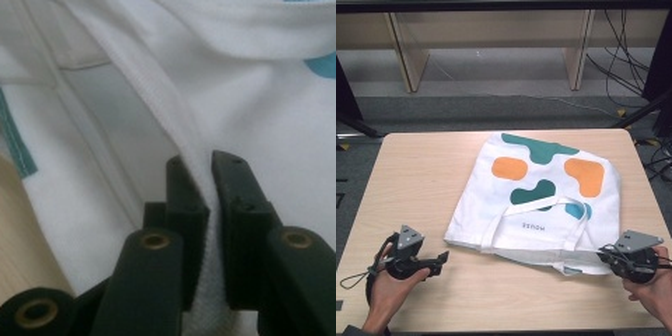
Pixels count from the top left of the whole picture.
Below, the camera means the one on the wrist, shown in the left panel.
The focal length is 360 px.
Where along the depth axis is the surface at (x=321, y=190), counting from the camera? Answer: 0.151 metres
Say the depth of the surface at (x=52, y=320). Answer: 0.054 metres
I need the depth offset of the surface at (x=46, y=218) relative to the surface at (x=192, y=240), please. Answer: 0.044 metres
Measure the surface at (x=52, y=320) to the surface at (x=192, y=240), straight line. Answer: 0.036 metres
Does the surface at (x=72, y=261) sit beyond the 0.051 metres mark from the camera? Return a boolean. Answer: True
Is the surface at (x=325, y=288) further away from the camera than the surface at (x=64, y=247)? Return a boolean. Answer: False
Let me check the distance from the surface at (x=64, y=247) to the surface at (x=72, y=261). Answer: 0.006 metres
